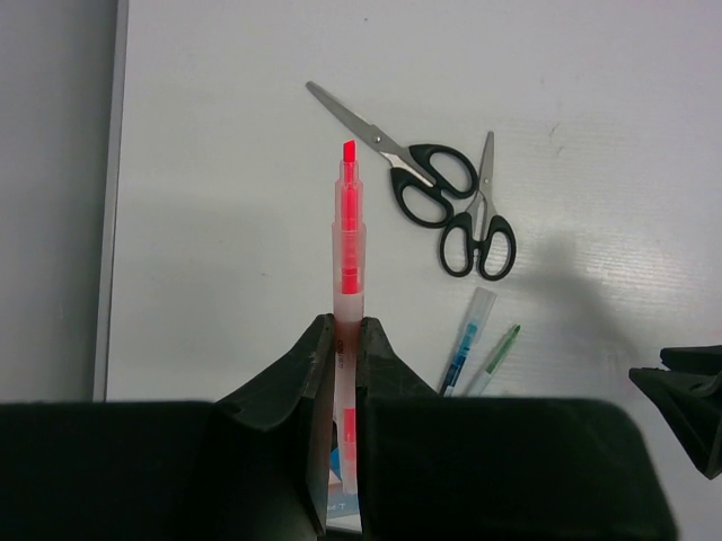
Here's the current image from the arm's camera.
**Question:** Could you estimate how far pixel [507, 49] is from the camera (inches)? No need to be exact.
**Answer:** Around 13 inches.

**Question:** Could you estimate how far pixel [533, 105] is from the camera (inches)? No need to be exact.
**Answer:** Around 13 inches.

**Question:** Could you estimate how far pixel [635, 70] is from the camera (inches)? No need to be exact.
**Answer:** Around 13 inches.

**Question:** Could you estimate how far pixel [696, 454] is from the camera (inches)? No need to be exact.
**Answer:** Around 11 inches.

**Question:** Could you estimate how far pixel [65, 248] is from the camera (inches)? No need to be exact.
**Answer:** Around 16 inches.

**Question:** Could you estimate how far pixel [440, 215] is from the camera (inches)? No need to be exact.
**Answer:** Around 14 inches.

